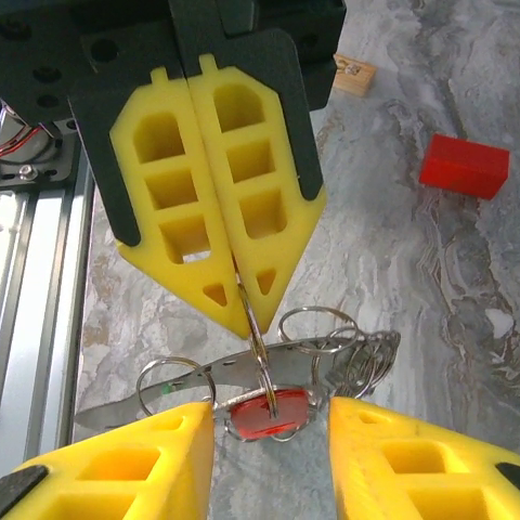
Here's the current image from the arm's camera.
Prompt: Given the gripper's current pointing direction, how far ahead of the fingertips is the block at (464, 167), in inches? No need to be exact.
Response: Roughly 10 inches.

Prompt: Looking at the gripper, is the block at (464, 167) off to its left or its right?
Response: Right.

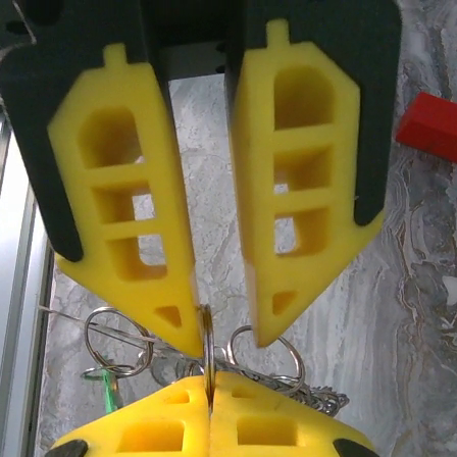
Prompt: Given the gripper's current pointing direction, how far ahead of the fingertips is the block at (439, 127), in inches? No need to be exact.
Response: Roughly 9 inches.

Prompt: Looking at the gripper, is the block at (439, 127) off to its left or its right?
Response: Right.

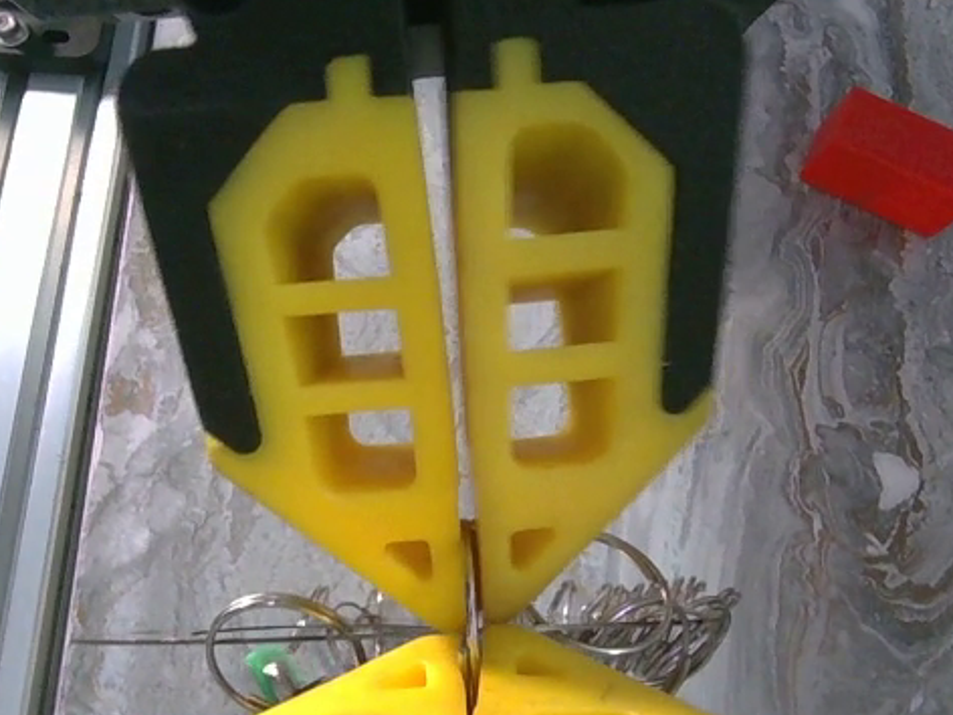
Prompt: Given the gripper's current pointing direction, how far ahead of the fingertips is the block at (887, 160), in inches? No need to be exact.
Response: Roughly 9 inches.

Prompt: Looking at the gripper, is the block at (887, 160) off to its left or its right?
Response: Right.

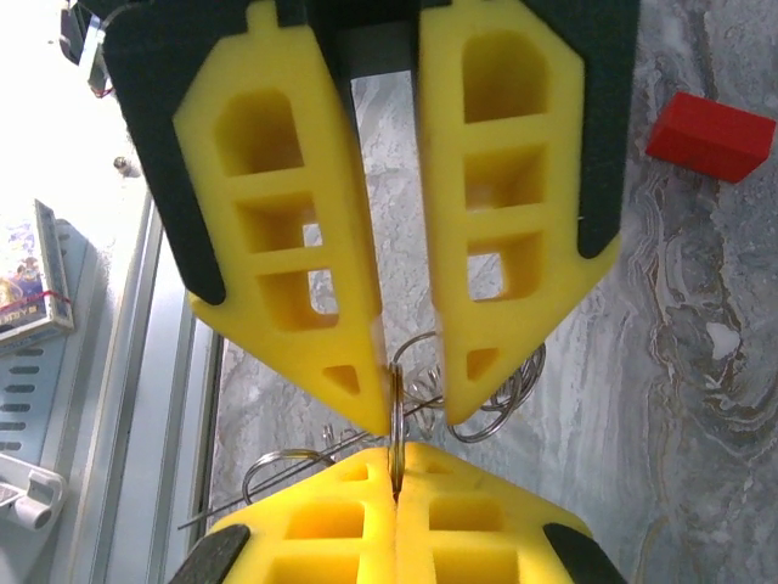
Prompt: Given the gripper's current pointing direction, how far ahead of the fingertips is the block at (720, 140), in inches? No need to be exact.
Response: Roughly 9 inches.

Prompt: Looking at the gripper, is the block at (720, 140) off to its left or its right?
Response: Right.

